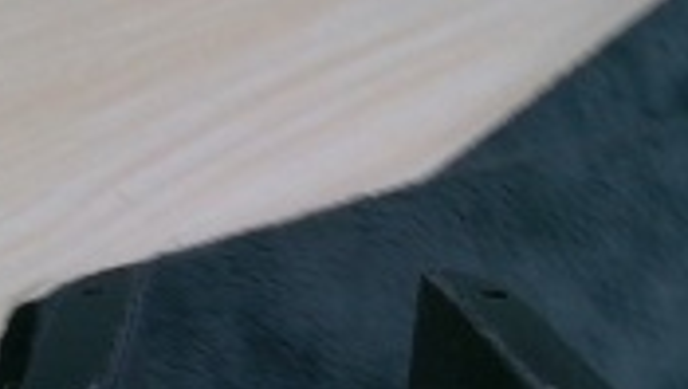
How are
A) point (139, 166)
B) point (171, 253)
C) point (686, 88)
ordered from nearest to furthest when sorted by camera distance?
point (171, 253) → point (139, 166) → point (686, 88)

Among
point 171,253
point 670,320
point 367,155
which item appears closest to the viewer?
point 171,253

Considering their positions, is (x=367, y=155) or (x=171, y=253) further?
(x=367, y=155)

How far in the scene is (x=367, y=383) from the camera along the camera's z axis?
0.20 metres

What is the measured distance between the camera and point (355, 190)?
272mm

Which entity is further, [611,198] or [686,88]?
[686,88]

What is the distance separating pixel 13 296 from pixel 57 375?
155 millimetres

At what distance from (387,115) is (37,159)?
0.12m

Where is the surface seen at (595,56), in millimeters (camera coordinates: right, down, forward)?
(89, -49, 333)

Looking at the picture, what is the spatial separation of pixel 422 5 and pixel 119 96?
0.13 metres

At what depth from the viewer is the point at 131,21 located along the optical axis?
324 millimetres

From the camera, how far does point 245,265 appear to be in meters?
0.22

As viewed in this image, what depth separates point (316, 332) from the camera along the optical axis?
209 mm

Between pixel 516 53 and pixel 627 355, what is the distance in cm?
14.6

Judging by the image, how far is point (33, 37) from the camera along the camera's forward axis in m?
0.31

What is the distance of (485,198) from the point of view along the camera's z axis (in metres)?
0.26

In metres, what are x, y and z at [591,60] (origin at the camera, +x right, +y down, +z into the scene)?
(0.087, -0.047, 0.332)

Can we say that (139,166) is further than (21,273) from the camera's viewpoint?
Yes

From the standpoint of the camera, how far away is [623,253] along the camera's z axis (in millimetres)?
252

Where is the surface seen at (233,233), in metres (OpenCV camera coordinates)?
(-0.033, 0.012, 0.250)

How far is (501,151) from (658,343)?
0.08m

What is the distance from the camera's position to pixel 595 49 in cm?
34.8
